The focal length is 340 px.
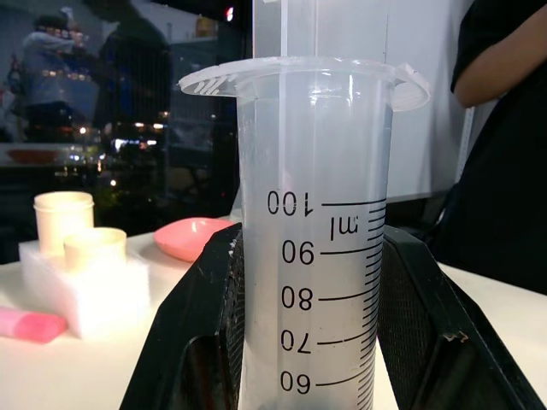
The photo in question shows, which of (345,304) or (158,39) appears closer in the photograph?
(345,304)

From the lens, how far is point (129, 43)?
912mm

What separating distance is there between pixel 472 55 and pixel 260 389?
71.3 centimetres

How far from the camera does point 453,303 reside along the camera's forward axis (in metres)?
0.063

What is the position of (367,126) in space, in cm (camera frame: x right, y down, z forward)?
(2.0, -1.7, 7.1)

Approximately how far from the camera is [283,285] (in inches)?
2.92

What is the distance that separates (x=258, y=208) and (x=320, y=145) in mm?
19

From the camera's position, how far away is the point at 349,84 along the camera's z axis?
6.8cm

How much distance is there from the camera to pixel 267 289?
0.251ft

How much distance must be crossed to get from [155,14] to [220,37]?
216 mm

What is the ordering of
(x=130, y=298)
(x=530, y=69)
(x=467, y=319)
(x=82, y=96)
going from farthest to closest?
(x=82, y=96) → (x=530, y=69) → (x=130, y=298) → (x=467, y=319)

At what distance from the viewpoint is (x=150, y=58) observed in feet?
3.133

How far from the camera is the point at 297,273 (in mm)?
72

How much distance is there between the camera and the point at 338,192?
0.069 m

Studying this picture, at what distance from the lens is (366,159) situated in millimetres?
71

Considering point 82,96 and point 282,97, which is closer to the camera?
point 282,97

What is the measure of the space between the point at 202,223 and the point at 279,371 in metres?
0.547

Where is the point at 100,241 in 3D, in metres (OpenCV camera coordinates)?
(-0.181, 0.035, 0.355)

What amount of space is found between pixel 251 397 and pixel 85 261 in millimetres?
300

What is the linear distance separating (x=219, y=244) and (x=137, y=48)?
1.024 meters

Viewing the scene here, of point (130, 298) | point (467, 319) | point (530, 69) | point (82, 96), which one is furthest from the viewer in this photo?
point (82, 96)

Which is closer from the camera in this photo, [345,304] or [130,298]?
[345,304]

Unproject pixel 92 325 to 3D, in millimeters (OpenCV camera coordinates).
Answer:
(-174, 113, 325)
